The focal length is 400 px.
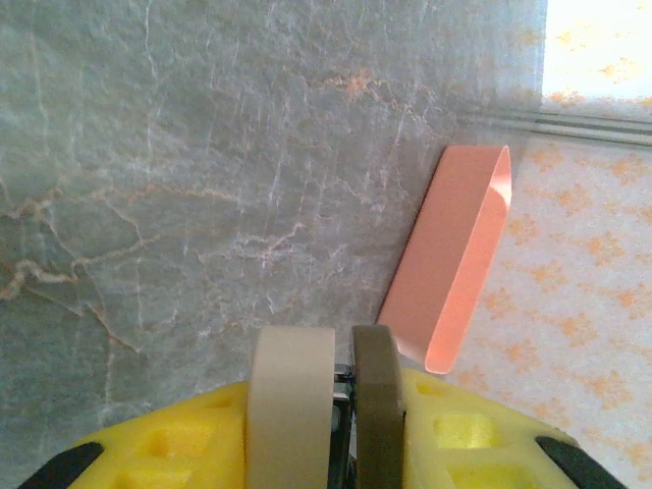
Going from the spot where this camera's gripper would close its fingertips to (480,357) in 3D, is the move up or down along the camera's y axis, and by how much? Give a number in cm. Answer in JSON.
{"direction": "down", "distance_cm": 15.6}

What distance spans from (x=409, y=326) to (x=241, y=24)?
22.0 centimetres

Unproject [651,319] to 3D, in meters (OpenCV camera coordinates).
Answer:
(0.493, 0.110, 0.592)

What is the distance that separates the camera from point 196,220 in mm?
131

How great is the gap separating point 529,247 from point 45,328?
29.04 inches

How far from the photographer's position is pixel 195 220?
13.1cm

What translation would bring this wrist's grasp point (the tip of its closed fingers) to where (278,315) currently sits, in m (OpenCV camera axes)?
(-0.021, -0.002, 0.094)

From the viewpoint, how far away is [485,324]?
0.69m

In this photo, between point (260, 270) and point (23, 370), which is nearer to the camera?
point (23, 370)

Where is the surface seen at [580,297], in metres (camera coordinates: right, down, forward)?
(0.418, 0.085, 0.641)

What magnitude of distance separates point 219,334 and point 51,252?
2.89 inches

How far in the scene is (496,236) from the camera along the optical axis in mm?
393

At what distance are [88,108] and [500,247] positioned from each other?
0.73 metres

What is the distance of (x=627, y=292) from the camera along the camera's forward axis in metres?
0.61

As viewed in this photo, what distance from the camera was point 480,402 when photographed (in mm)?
75

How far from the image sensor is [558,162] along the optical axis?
2.337 feet

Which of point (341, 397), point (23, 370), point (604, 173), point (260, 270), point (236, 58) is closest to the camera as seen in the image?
point (341, 397)

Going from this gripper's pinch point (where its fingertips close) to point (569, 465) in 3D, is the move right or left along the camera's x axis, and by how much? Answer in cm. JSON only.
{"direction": "right", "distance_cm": 3.4}

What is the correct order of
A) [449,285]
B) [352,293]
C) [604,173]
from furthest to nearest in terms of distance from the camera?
1. [604,173]
2. [449,285]
3. [352,293]

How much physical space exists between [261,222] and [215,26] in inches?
2.74

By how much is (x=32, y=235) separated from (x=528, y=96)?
2.094 feet

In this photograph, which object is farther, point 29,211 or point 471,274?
point 471,274

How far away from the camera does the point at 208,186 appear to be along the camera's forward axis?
13.2cm

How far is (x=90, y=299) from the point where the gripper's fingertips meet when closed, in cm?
6.9

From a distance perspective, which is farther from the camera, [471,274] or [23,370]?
[471,274]

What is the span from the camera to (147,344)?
0.13 metres

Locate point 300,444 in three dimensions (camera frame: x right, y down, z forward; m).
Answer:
(-0.004, 0.034, 0.069)
